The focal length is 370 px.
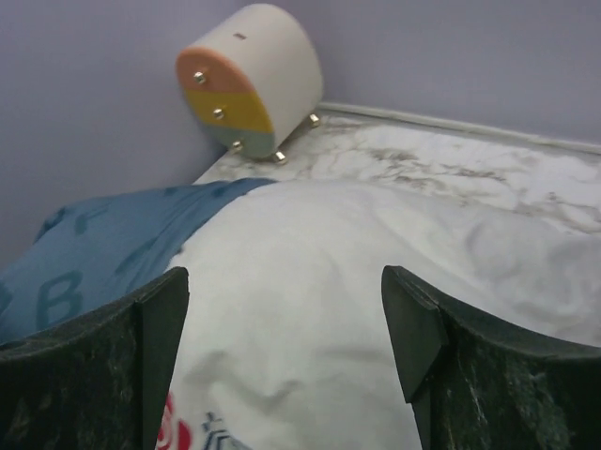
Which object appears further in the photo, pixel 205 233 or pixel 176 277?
pixel 205 233

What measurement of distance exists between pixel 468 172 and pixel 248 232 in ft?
1.414

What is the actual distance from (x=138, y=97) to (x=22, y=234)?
1.087 ft

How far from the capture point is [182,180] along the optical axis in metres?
0.843

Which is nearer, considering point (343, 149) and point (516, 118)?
point (516, 118)

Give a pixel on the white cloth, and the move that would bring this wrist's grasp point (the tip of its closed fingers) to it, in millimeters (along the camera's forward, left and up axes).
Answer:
(310, 282), offset (84, -12, -17)

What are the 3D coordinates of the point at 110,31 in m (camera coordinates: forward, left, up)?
(0.645, 0.339, 0.345)

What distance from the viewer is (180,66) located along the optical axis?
2.220ft

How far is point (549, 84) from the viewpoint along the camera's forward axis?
51.3 cm

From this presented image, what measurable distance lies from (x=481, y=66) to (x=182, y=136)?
591mm

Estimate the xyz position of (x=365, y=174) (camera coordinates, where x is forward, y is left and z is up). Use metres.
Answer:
(0.649, -0.111, 0.091)

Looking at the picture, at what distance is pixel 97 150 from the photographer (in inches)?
27.46

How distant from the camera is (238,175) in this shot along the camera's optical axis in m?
0.783

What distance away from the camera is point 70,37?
0.610 meters

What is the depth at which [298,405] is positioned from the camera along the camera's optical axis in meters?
0.187

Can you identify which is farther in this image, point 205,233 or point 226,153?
point 226,153

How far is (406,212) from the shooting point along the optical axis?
27.3 cm

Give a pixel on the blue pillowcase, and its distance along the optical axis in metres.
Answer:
[104,254], 0.332 metres

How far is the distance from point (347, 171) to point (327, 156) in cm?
7.0
